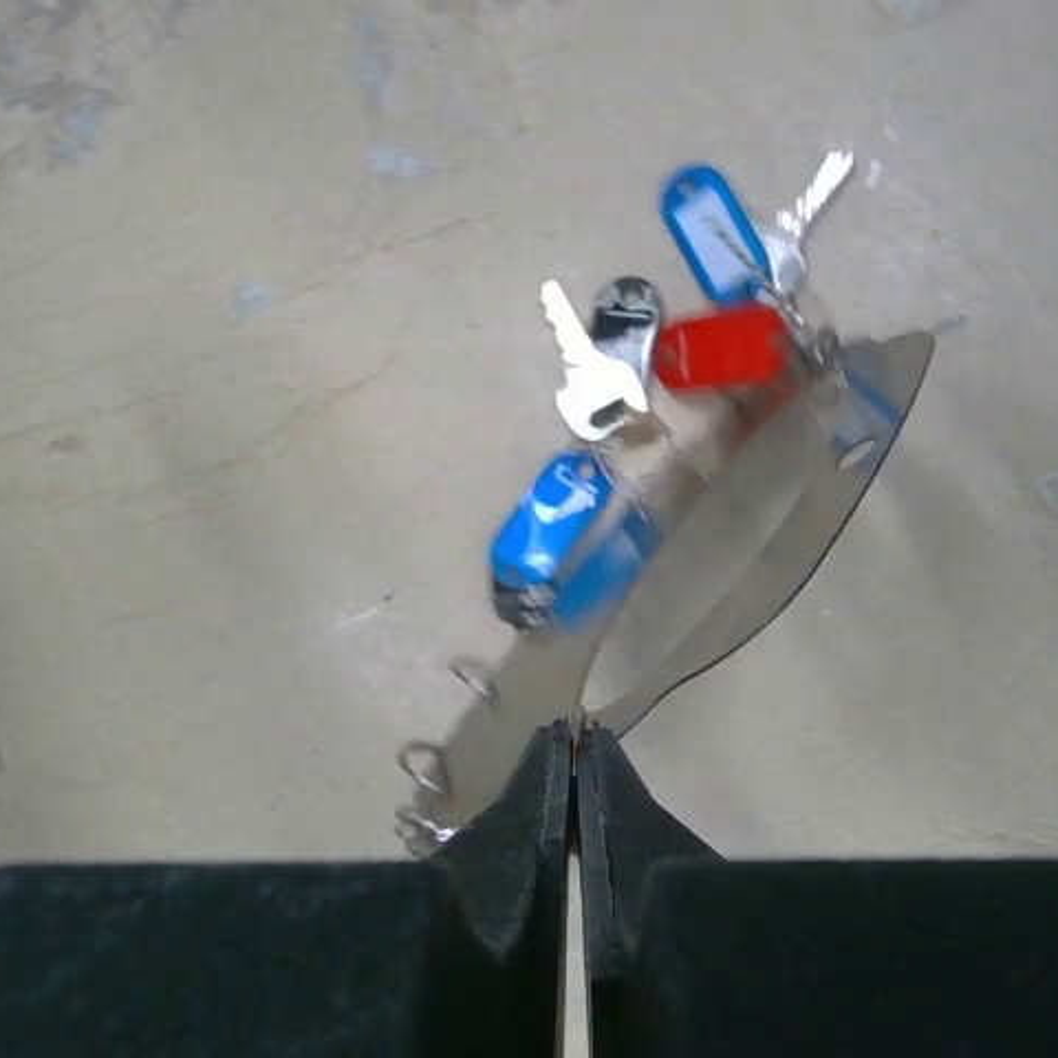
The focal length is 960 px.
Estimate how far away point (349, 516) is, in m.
0.318
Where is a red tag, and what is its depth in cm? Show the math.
Position in the image: (724, 347)
Endpoints: (656, 351), (790, 342)
Apparent size = √((790 − 656)² + (351 − 342)²) = 134 px
Actual size ≈ 4.0 cm
Depth = focal length × actual size / apparent size = 960 × 4.0 / 134 = 28.7 cm
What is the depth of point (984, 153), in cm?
28.3
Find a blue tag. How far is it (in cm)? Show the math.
Position in the image: (704, 208)
Endpoints: (679, 169), (750, 299)
Apparent size = √((750 − 679)² + (299 − 169)²) = 148 px
Actual size ≈ 4.8 cm
Depth = focal length × actual size / apparent size = 960 × 4.8 / 148 = 31.1 cm
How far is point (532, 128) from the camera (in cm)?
31.9
